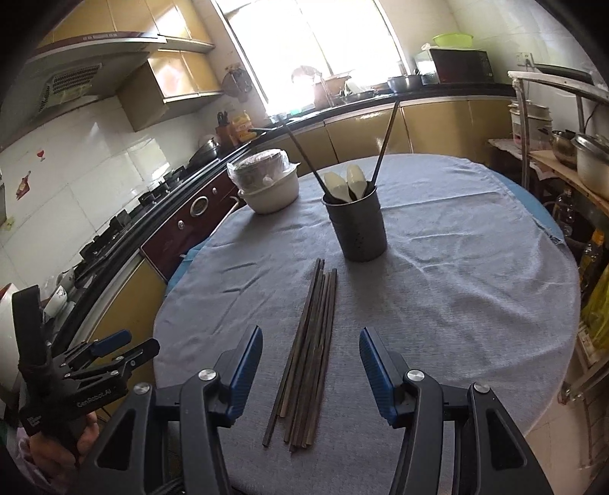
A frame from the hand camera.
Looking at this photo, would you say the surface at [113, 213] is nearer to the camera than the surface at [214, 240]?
No.
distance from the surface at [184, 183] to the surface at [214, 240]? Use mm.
337 mm.
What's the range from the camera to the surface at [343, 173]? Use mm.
674 mm.
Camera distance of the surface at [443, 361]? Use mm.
195 mm.
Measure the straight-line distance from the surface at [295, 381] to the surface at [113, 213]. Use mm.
1226 mm.
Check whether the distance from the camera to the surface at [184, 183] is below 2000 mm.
Yes.
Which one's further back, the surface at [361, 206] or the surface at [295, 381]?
The surface at [361, 206].
